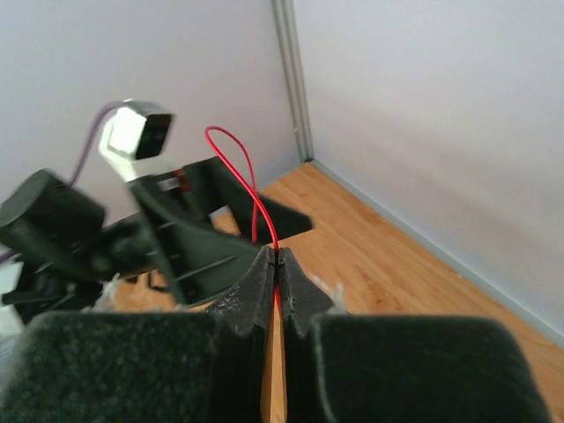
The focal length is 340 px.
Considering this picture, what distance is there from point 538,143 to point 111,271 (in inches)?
20.00

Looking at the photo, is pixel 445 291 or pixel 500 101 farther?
pixel 445 291

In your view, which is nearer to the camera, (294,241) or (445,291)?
(445,291)

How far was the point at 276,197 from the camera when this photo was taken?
0.88m

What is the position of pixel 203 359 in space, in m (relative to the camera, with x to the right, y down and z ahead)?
(-0.008, 0.016, 0.035)

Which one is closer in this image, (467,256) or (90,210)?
(90,210)

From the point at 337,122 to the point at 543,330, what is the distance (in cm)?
54.6

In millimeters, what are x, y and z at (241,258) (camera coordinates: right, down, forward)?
(-27, 35, 242)

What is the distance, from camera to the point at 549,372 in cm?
51.1

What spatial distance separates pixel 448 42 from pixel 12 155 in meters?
0.73

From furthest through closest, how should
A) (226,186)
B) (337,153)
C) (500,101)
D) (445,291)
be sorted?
1. (337,153)
2. (445,291)
3. (500,101)
4. (226,186)

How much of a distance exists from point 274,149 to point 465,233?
50.8cm

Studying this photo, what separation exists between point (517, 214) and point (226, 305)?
55.4 centimetres

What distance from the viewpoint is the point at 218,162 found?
340mm

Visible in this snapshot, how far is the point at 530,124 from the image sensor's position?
0.42m

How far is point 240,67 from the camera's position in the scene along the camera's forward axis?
29.34 inches

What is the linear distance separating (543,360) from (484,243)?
19.3cm

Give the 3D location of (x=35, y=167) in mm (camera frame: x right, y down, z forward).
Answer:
(-455, -77, 633)

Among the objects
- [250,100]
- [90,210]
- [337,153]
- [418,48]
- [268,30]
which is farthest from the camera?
[337,153]

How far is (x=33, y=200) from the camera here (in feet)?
0.84

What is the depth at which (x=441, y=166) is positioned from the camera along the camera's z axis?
580mm

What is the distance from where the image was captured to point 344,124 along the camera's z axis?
76.5 cm

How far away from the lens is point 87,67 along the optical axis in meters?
0.59
